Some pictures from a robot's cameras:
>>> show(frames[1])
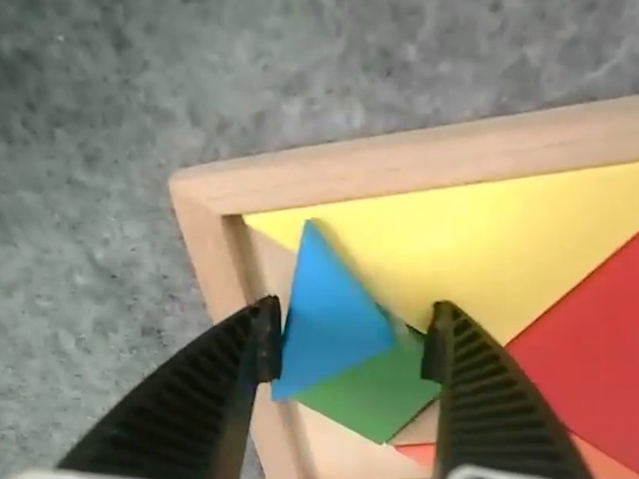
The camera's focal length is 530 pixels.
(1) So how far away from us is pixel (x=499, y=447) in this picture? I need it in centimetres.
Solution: 8.3 centimetres
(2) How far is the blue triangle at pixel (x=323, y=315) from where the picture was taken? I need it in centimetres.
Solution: 11.9 centimetres
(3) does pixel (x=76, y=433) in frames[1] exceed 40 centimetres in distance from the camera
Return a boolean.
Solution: False
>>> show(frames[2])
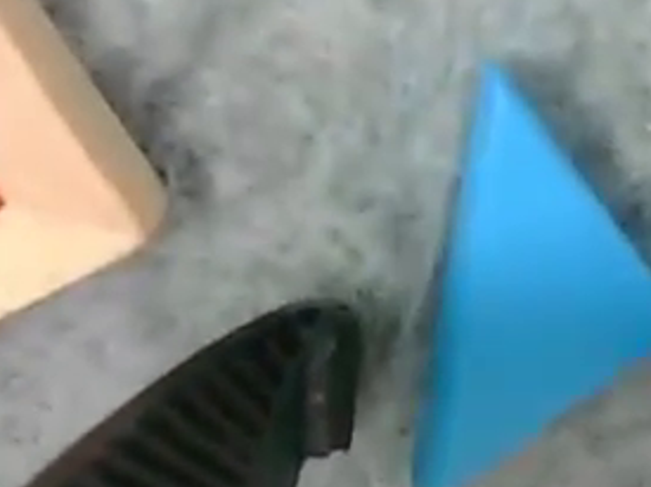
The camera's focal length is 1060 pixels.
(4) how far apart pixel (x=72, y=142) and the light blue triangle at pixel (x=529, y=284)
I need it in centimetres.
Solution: 4.4 centimetres
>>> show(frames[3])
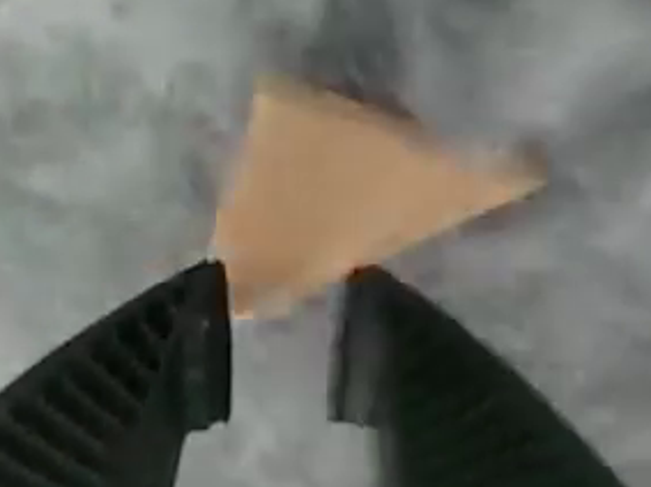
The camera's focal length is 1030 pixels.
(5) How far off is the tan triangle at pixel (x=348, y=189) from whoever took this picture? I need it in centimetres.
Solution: 12.8 centimetres
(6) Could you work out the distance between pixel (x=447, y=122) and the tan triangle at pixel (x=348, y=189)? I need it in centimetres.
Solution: 1.5 centimetres
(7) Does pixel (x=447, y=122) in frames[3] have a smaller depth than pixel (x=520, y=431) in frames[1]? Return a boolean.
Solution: False
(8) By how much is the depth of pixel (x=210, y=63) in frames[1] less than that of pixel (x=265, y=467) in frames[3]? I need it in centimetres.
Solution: 4.7 centimetres
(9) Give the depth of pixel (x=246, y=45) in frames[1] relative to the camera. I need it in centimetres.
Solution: 10.8 centimetres
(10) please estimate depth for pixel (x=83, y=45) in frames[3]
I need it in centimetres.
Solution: 12.2 centimetres
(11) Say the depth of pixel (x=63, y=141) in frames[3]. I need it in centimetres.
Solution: 12.9 centimetres
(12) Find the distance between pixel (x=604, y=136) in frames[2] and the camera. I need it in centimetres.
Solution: 10.3 centimetres
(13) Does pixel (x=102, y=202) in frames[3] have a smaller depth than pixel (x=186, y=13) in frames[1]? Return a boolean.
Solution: False
